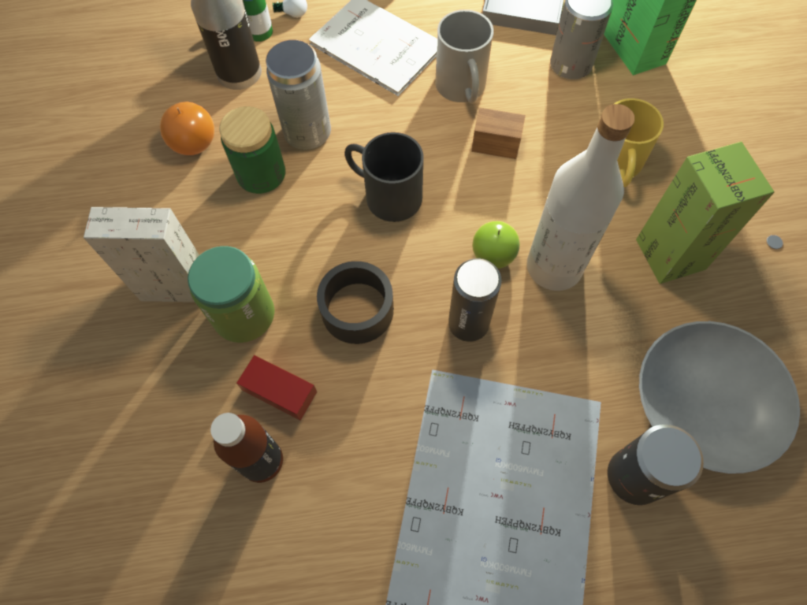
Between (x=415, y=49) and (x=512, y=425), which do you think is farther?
(x=415, y=49)

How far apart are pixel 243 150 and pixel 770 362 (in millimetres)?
701

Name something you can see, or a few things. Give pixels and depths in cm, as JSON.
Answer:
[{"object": "bulb", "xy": [291, 7], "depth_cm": 105.9}, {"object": "box", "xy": [703, 211], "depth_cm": 74.0}]

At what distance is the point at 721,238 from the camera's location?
2.618 feet

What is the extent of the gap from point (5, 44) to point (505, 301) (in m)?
0.894

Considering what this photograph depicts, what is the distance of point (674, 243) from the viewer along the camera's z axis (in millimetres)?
818

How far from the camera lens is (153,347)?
0.856m

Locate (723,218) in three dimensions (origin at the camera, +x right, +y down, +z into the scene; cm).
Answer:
(35.4, -9.3, 74.2)

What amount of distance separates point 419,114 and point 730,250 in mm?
478

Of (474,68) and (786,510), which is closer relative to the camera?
(786,510)

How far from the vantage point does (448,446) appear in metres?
0.799

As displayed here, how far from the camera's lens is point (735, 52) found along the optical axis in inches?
41.08

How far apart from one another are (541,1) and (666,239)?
49.4 cm

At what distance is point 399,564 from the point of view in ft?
2.449

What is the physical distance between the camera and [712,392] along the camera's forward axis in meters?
0.818

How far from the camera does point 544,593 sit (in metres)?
0.733

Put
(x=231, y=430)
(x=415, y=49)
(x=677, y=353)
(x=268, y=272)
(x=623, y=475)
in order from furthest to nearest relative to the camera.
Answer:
(x=415, y=49) > (x=268, y=272) > (x=677, y=353) > (x=623, y=475) > (x=231, y=430)

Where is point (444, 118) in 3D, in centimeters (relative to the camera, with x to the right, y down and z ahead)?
(6.1, -27.5, 99.8)
